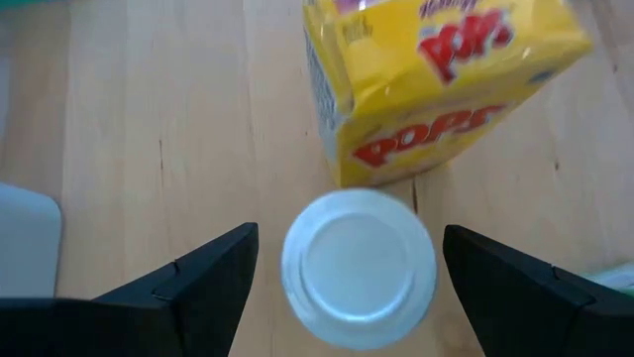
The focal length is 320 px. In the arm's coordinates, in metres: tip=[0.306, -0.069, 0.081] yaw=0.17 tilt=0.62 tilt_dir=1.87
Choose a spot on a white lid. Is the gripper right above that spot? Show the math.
White lid: at (360, 258)
Spot straight below the gripper: (349, 237)
Gap right in the picture: about 0.003 m
Gap up in the picture: about -0.008 m
Picture right, in the arm's axes = (cos(yaw), sin(yaw)) = (cos(0.17), sin(0.17)) = (0.986, 0.169)
Picture up, in the arm's axes = (-sin(yaw), cos(yaw)) = (-0.169, 0.986)
Move = gap right * picture right + gap up * picture up = 0.003 * (0.986, 0.169) + (-0.008) * (-0.169, 0.986) = (0.004, -0.007) m
Target = tip + move = (0.306, -0.069) + (0.004, -0.007) = (0.310, -0.076) m
Distance to move = sqrt(0.004^2 + (-0.007)^2) = 0.008 m
Lined up (within 0.02 m)? 0.008 < 0.02, so yes
